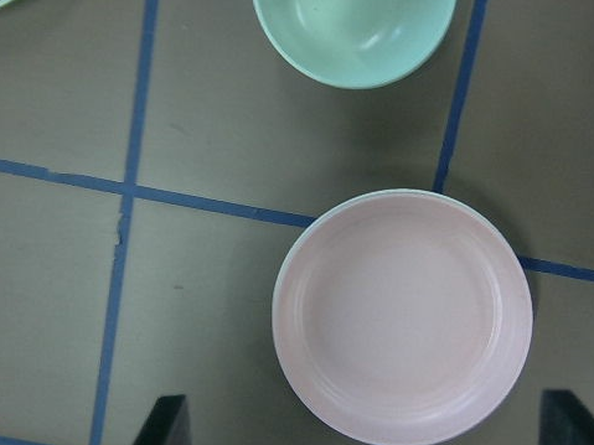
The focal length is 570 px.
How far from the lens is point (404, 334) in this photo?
48.2cm

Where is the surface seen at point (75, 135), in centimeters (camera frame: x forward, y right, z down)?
(46.2, -17.7, -6.9)

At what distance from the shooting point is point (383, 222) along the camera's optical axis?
45.8cm

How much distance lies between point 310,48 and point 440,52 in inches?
4.07

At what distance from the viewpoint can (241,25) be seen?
0.442 m

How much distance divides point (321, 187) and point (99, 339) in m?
0.228

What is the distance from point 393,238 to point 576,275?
0.519 feet

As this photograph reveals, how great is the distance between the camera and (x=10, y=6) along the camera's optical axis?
443 mm

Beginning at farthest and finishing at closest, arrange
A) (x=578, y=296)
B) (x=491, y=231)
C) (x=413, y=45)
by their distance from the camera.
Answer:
(x=578, y=296) → (x=491, y=231) → (x=413, y=45)

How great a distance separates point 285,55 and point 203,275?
0.196 meters

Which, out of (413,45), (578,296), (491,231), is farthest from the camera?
(578,296)

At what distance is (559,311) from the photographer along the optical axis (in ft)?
1.576

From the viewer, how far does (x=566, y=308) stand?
1.574ft

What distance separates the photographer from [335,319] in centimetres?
48.0

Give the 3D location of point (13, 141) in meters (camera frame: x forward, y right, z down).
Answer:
(0.464, -0.227, -0.065)

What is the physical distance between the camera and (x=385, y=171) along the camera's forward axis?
461mm

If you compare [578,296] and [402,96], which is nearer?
[402,96]

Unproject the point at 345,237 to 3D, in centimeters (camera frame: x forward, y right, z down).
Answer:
(46.1, 3.9, 1.2)

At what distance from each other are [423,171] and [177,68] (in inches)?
8.33

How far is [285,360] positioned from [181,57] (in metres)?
0.254

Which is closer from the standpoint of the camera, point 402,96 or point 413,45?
point 413,45

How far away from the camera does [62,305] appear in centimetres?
49.1

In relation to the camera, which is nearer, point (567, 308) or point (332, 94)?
point (332, 94)
